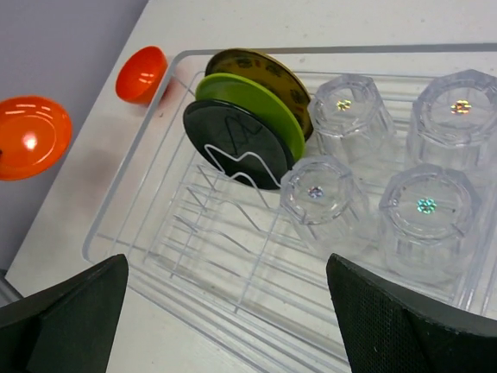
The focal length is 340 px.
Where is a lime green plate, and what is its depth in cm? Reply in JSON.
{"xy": [236, 90], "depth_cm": 35.9}
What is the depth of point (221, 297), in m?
0.434
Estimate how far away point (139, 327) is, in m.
0.483
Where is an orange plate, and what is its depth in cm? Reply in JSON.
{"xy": [29, 127], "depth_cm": 51.4}
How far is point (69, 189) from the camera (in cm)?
69.0
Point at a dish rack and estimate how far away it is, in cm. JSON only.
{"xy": [212, 248], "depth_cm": 46.6}
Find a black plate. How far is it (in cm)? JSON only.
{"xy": [222, 124], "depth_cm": 37.6}
